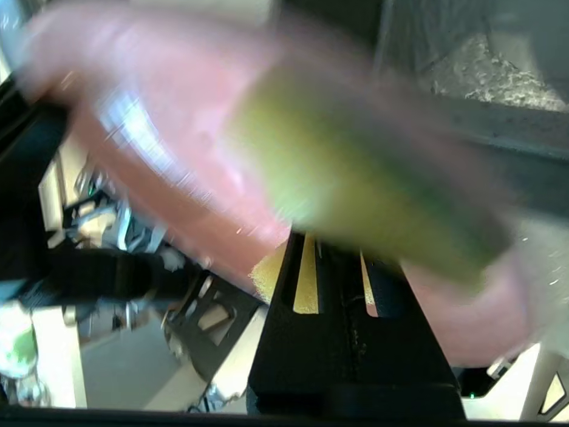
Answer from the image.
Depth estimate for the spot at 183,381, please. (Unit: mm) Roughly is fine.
1869 mm or so.
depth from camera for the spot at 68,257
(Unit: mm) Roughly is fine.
I'd estimate 468 mm.
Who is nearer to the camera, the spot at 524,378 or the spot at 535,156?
The spot at 535,156, by the look of it.
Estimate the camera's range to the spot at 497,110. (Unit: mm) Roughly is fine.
494 mm, roughly.
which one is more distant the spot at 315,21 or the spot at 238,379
The spot at 238,379 is further away.
